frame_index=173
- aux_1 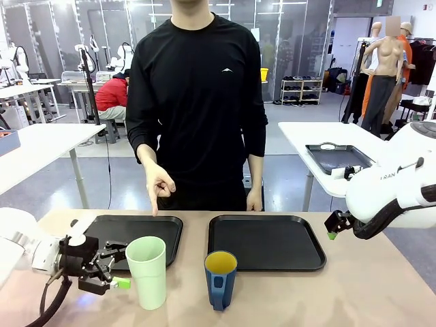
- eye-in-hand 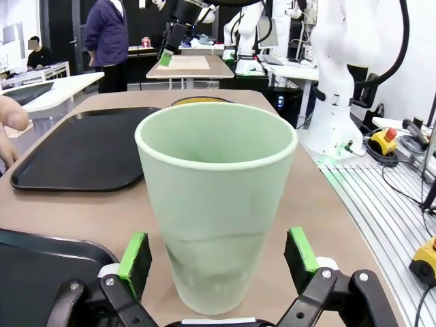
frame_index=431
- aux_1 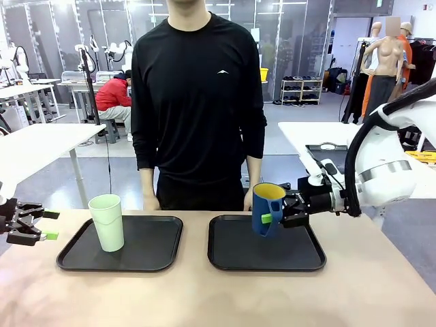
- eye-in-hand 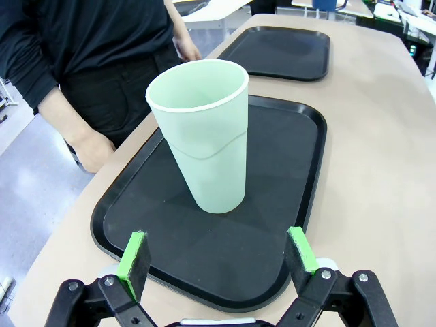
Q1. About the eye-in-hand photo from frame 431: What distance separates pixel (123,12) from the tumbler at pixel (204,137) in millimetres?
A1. about 384 millimetres

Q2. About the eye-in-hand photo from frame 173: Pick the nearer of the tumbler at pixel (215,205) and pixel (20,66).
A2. the tumbler at pixel (215,205)

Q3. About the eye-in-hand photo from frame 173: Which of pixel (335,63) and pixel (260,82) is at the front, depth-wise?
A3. pixel (335,63)

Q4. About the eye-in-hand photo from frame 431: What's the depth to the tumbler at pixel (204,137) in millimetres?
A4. about 191 millimetres

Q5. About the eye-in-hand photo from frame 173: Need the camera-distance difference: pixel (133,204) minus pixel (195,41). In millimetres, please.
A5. about -3146 millimetres

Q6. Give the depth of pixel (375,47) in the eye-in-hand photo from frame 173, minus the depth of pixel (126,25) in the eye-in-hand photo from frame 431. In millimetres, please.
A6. 84 millimetres

